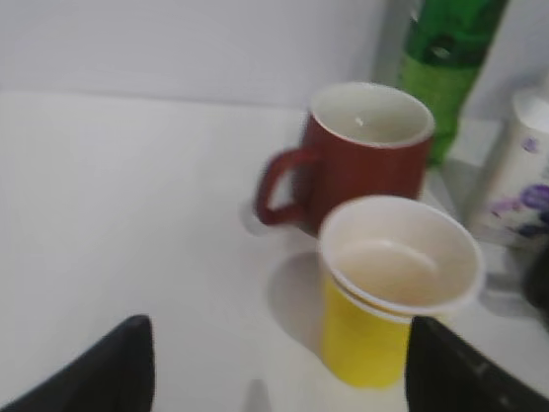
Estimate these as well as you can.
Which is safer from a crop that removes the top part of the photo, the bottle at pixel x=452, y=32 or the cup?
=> the cup
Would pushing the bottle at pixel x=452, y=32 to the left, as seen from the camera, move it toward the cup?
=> yes
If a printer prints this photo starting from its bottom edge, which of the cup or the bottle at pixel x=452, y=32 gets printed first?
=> the cup
